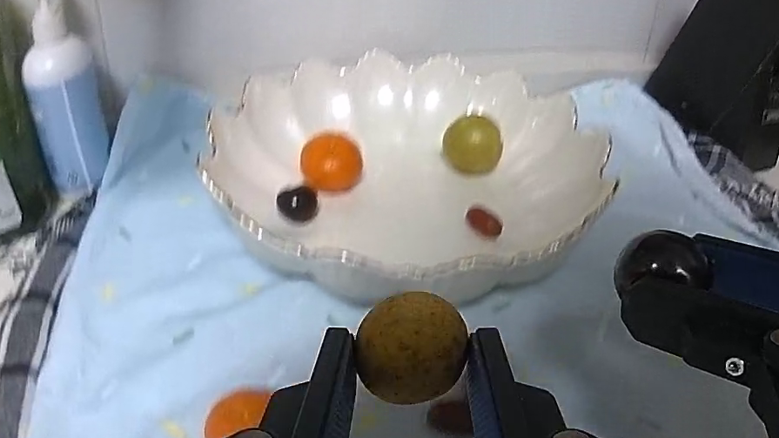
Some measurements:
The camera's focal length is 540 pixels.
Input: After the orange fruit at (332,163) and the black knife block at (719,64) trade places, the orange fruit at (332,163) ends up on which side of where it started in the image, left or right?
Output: right
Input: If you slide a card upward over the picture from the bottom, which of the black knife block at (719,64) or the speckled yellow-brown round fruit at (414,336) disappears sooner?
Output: the speckled yellow-brown round fruit
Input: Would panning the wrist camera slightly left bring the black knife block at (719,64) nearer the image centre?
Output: no
